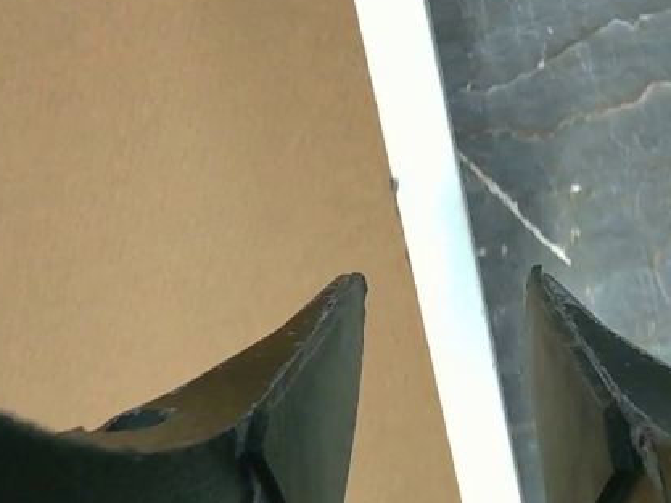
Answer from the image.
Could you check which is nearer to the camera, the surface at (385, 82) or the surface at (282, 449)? The surface at (282, 449)
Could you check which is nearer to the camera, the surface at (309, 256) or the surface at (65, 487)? The surface at (65, 487)
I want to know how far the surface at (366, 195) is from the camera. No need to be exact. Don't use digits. Twenty centimetres
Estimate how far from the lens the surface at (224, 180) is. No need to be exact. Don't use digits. Twenty-one centimetres
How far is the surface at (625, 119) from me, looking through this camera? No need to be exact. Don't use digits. Twenty centimetres
